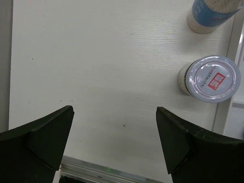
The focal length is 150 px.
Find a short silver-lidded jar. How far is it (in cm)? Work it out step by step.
Pixel: (215, 79)
Edges: (199, 59), (221, 101)
Apparent size = √((221 − 199)² + (101 − 59)²) = 47 px
Actual size ≈ 6.0 cm
Distance = focal length × actual size ÷ apparent size = 150 × 6.0 ÷ 47 = 19.1 cm
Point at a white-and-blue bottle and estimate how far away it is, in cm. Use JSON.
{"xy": [207, 15], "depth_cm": 20.1}
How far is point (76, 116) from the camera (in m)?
0.348
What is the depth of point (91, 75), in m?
0.329
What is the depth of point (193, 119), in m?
0.286
